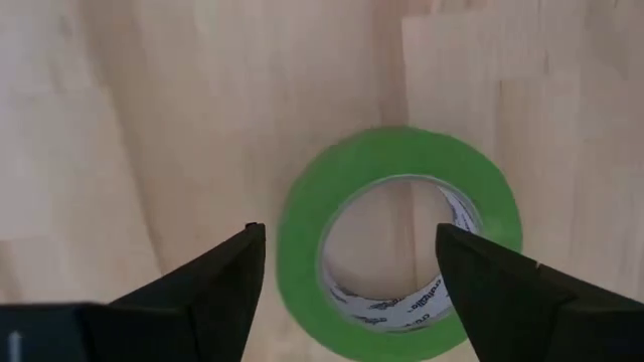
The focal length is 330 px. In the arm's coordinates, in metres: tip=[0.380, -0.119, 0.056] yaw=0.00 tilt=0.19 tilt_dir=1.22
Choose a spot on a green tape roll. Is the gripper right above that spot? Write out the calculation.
Green tape roll: pixel (387, 152)
Spot straight below the gripper: (341, 212)
Offset right in the image ≈ 0.020 m
Offset up in the image ≈ 0.027 m
Image right, in the arm's axes = (cos(yaw), sin(yaw)) = (cos(0.00), sin(0.00)) = (1.000, 0.000)
Image up, in the arm's axes = (-sin(yaw), cos(yaw)) = (0.000, 1.000)
Move = offset right × image right + offset up × image up = 0.020 × (1.000, 0.000) + 0.027 × (0.000, 1.000) = (0.020, 0.027) m
Goal = tip + move = (0.380, -0.119) + (0.020, 0.027) = (0.400, -0.092) m
Length of the move = √(0.020² + 0.027²) = 0.034 m
Lined up (within 0.02 m)? 0.034 ≥ 0.02, so no
